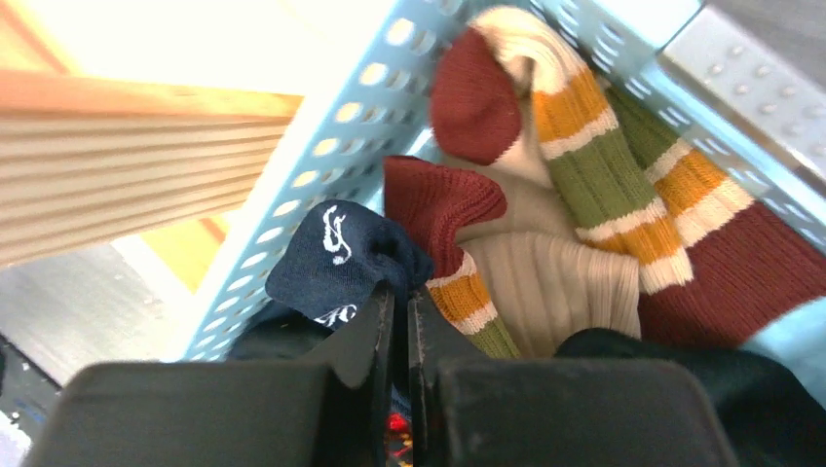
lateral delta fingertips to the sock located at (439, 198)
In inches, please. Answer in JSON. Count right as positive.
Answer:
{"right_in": 0.5}
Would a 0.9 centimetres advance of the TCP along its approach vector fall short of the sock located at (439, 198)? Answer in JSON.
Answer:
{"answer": true}
